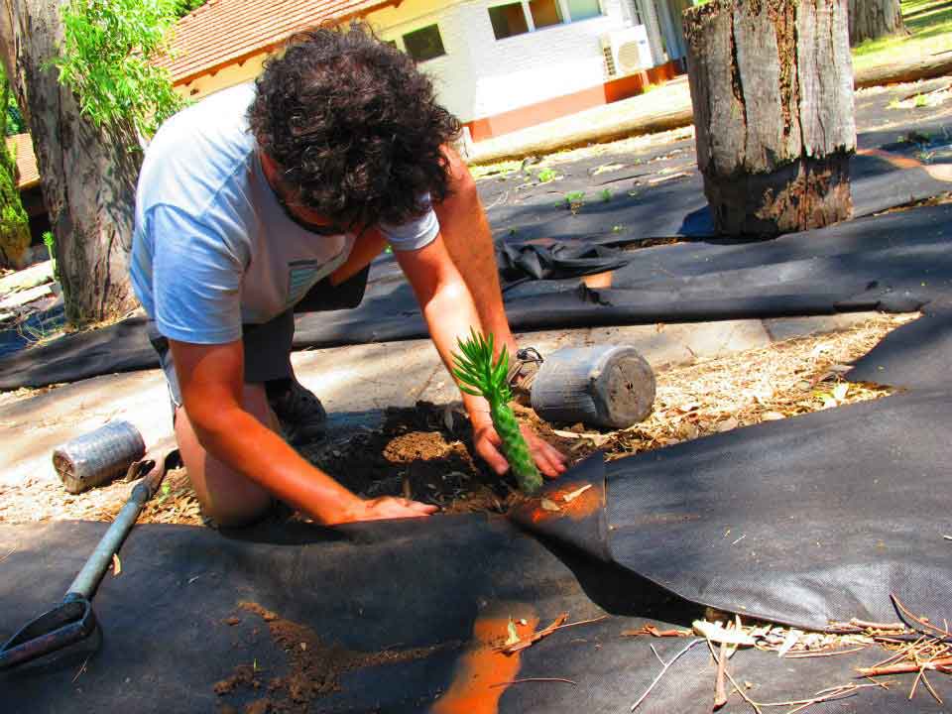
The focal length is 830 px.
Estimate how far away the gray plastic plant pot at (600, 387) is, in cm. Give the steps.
Edge pixels: (530, 387), (656, 387)
Real size ≈ 39.0 cm
Apparent size = 656 − 530 = 126 px
Distance from the camera = focal length × real size / apparent size = 830 × 39.0 / 126 = 256.9 cm
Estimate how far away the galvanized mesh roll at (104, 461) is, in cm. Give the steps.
Edge pixels: (58, 475), (142, 436)
Real size ≈ 35.6 cm
Apparent size = √((142 − 58)² + (475 − 436)²) = 93 px
Distance from the camera = focal length × real size / apparent size = 830 × 35.6 / 93 = 317.7 cm
